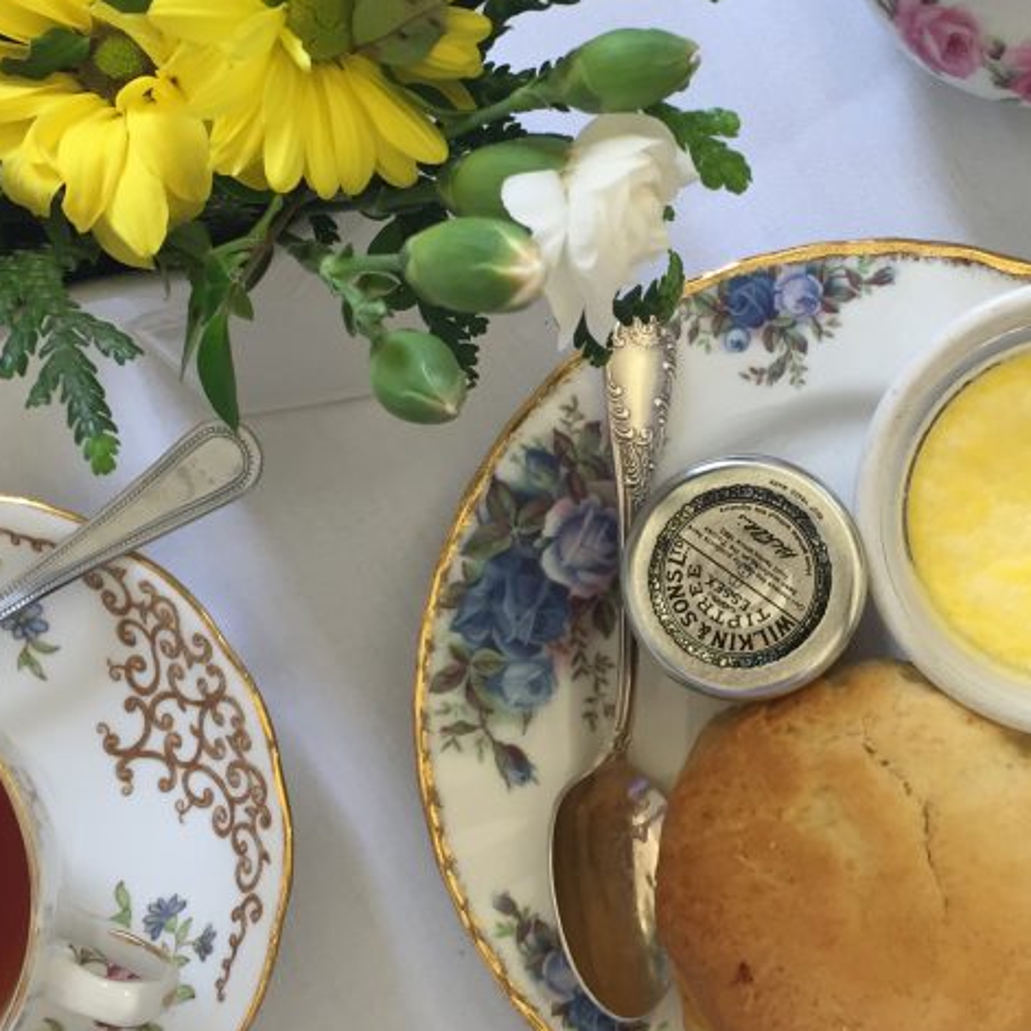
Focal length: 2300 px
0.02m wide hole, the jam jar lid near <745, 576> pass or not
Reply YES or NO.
NO.
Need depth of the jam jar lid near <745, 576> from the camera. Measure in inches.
17.1
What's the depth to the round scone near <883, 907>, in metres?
0.422
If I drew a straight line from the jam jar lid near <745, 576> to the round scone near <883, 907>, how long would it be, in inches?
2.6
